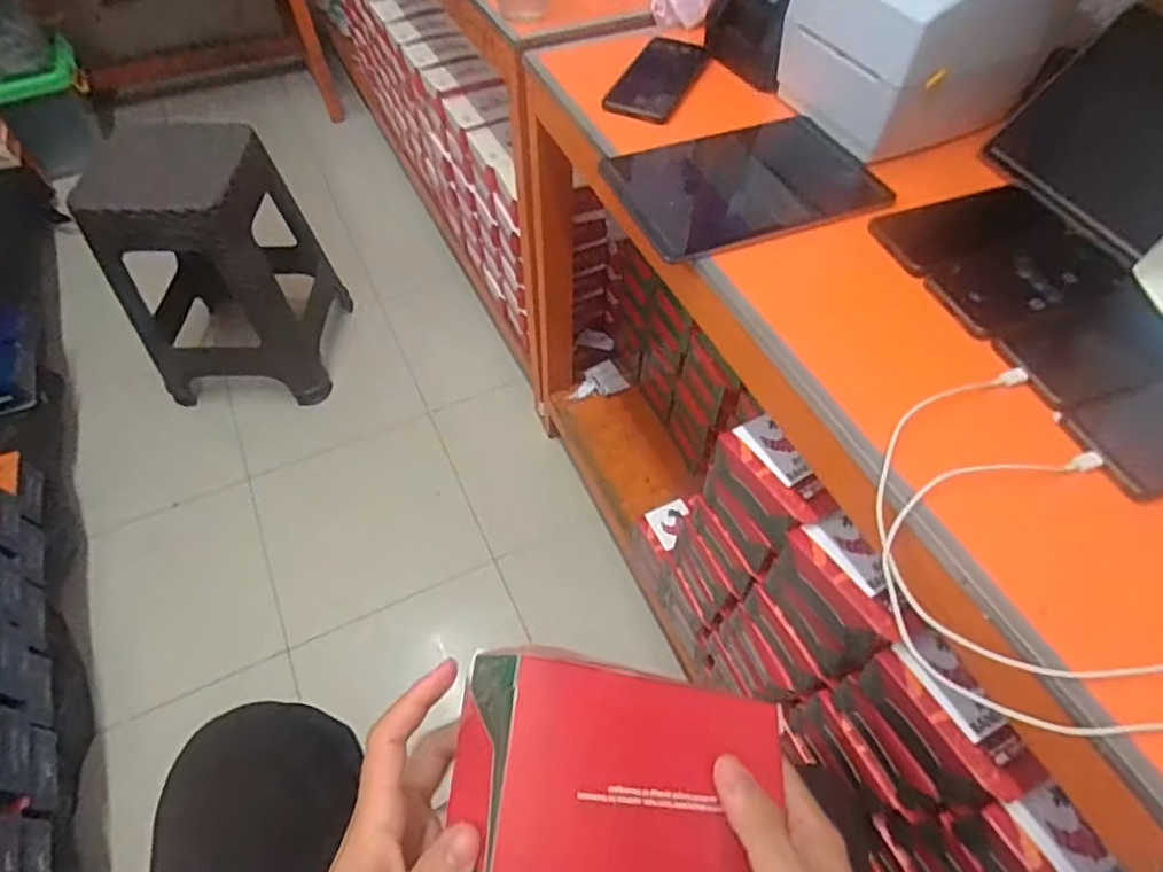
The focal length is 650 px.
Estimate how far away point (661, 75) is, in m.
0.748
